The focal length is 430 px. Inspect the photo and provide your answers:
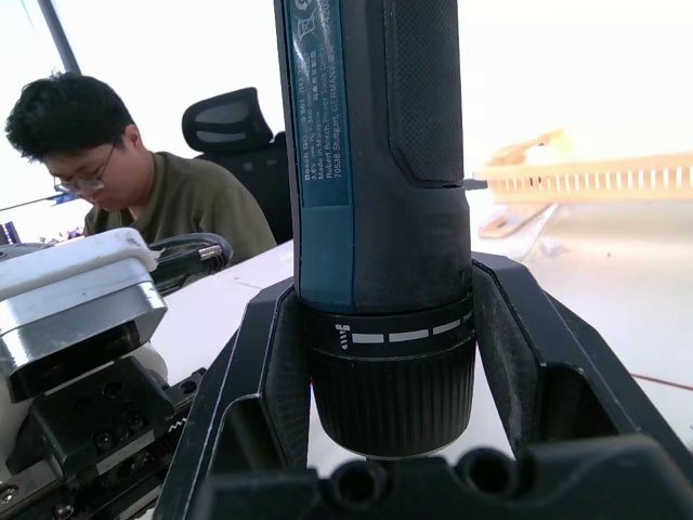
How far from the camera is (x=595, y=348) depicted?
63mm

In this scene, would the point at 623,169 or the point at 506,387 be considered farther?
the point at 623,169

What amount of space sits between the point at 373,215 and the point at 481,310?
3.0cm

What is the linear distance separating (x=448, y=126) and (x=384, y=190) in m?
0.017

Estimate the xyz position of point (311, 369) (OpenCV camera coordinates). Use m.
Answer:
(-0.007, 0.024, 0.093)

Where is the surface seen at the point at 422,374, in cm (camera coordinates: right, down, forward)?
(1.5, 2.2, 8.1)

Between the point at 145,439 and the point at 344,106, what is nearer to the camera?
the point at 344,106

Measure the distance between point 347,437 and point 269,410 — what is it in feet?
0.121

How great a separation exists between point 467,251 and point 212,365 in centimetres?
5.3

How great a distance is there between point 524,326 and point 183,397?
108 mm

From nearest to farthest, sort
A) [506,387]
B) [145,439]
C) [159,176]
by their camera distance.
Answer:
[506,387] → [145,439] → [159,176]

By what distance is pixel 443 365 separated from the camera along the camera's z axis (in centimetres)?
8.2

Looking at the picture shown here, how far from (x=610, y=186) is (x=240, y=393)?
45.5 centimetres

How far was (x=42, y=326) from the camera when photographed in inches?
3.35

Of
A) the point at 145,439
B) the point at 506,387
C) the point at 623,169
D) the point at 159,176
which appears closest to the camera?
the point at 506,387

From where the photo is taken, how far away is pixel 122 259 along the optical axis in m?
0.097

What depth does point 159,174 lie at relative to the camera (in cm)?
99.1

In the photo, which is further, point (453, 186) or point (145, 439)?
point (145, 439)

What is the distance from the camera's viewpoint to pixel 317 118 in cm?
7.7

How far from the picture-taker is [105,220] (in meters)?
1.085

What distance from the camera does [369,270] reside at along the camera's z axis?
0.077 m

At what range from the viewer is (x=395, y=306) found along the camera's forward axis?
78 mm

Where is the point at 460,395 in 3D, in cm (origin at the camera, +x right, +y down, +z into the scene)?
(2.4, 2.9, 9.0)
